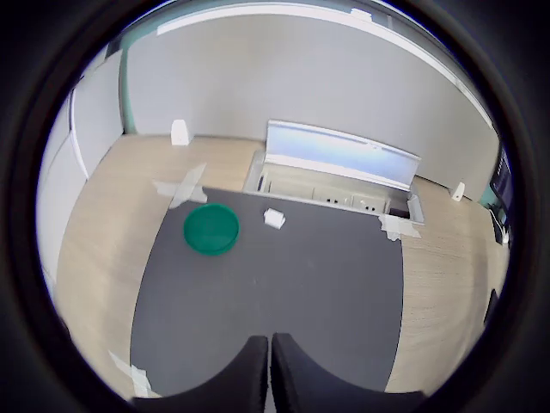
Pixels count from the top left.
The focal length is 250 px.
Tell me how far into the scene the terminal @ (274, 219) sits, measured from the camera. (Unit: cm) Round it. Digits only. 36
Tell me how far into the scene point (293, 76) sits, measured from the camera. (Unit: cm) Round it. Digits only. 33
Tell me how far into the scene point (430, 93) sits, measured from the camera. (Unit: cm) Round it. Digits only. 27
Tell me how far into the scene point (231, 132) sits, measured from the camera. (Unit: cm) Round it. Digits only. 45
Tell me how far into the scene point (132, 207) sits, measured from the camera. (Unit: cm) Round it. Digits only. 36
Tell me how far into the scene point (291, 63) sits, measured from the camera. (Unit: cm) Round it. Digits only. 31
